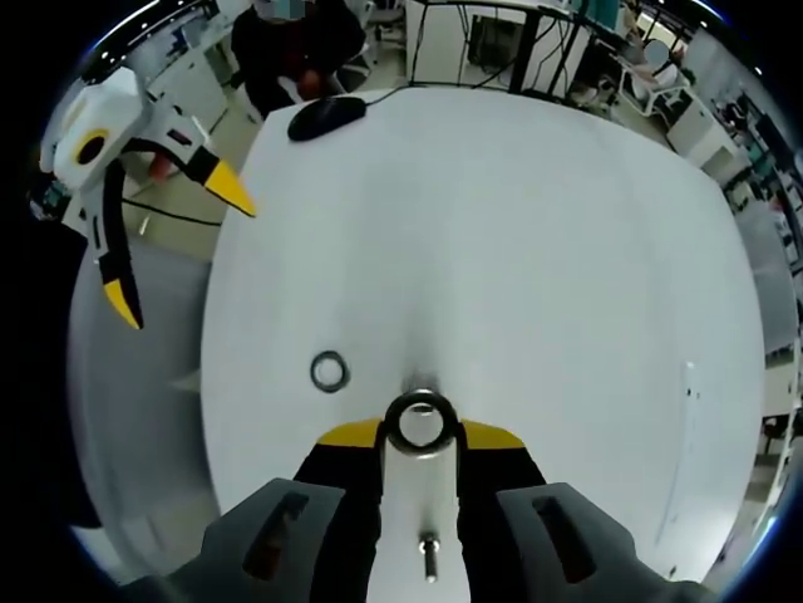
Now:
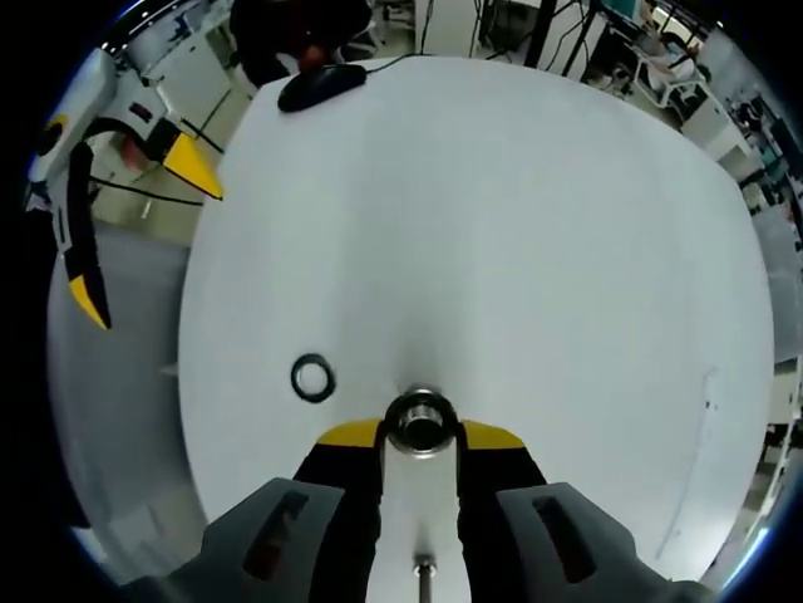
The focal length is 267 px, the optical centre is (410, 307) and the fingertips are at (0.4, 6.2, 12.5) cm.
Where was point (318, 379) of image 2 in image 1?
[334, 372]
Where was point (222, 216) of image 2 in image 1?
[241, 234]
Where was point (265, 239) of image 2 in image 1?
[283, 255]
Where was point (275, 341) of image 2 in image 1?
[295, 341]
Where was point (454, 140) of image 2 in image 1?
[446, 167]
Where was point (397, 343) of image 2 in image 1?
[401, 343]
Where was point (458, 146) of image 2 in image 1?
[449, 173]
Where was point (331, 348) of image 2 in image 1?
[345, 346]
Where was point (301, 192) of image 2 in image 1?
[314, 215]
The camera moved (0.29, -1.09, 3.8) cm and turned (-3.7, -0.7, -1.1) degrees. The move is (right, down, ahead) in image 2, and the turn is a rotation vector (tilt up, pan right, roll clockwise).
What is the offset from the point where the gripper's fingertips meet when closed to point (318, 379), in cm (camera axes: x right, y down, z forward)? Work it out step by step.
In image 1: (334, 372)
Lens distortion: small
Corrected for the turn = (334, 372) rotated by (3.7, 0.7, 1.1) degrees = (337, 352)
Parallax in y = 352 − 379 = -27 px
Pixels from centre = 352 − 307 = 45 px
Depth = (focal length × move down − pixels from centre × move ahead) ÷ parallax = (267 × (-1.09) − 45 × 3.8) ÷ (-27) = (-291.03 − 171) ÷ (-27) = -462.03 ÷ (-27) = 17.1 cm
Right of the camera ≈ -6.4 cm
Down from the camera ≈ 5.0 cm
Offset = (right, down, depth) − fingertips = (-6.4, 5.0, 17.1) − (0.4, 6.2, 12.5) = (-6.8, -1.2, 4.6) cm
Between the fingers? no
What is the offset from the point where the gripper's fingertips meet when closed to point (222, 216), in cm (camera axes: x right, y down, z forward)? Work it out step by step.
In image 1: (241, 234)
Lens distortion: too large to triangulate
Depth by eye ≈ 20.1 cm
Right of the camera ≈ -18.3 cm
Down from the camera ≈ -8.8 cm
Offset = (right, down, depth) − fingertips = (-18.3, -8.8, 20.1) − (0.4, 6.2, 12.5) = (-18.7, -15.0, 7.6) cm
Between the fingers? no
